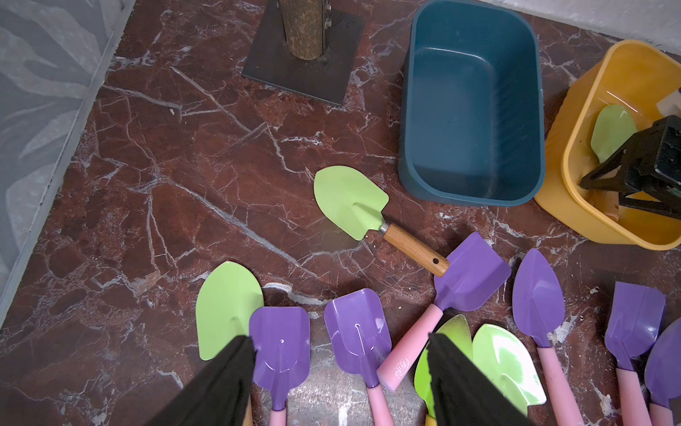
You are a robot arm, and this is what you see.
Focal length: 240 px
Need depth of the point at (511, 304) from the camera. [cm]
31.0

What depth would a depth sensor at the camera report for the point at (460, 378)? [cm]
6.9

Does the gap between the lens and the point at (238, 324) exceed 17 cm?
yes

